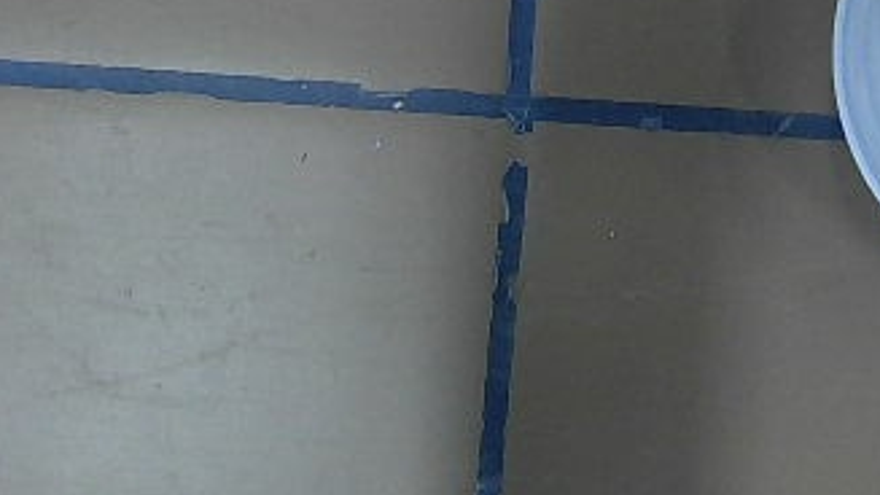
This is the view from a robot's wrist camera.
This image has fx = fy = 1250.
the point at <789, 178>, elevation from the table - 0.0 in.
